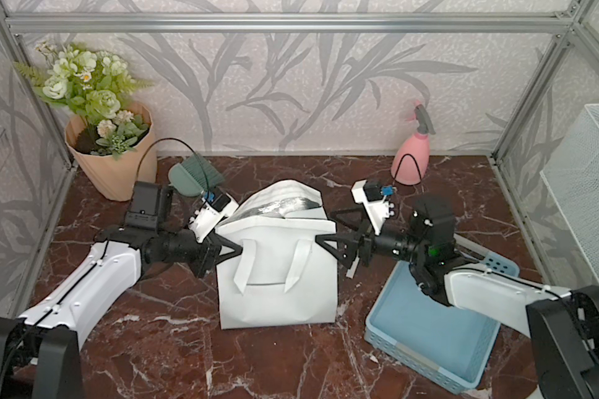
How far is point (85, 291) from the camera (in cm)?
52.6
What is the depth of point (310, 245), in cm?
82.2
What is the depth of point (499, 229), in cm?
108.3
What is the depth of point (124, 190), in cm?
108.8
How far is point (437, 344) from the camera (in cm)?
90.4
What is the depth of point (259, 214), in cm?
84.1
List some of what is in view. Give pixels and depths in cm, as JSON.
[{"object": "artificial green white plant", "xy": [109, 127], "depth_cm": 101.2}]
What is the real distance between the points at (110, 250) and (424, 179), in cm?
85.3
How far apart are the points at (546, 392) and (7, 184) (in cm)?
104.1
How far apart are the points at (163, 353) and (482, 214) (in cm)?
81.1
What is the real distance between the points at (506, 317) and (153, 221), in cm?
50.4
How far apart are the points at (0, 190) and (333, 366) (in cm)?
79.1
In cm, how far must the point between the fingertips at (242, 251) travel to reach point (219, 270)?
5.4
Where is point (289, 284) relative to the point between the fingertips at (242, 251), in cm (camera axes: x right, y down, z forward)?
8.7, 5.9, -0.8
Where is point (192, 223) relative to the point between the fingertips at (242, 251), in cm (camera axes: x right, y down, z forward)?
-8.0, -5.7, -7.4
